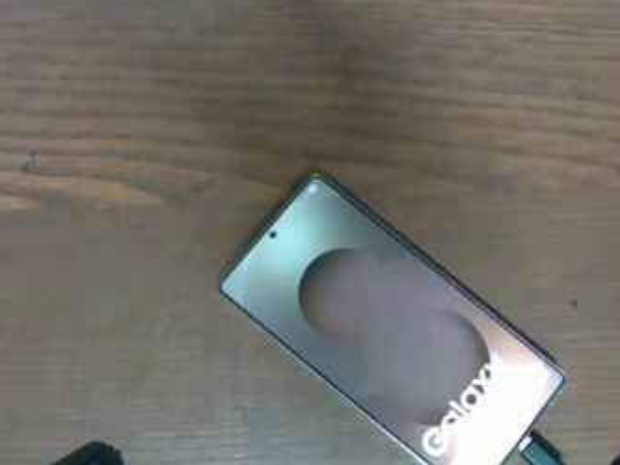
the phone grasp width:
7.7 cm
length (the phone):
16.0 cm
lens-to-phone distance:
29.4 cm
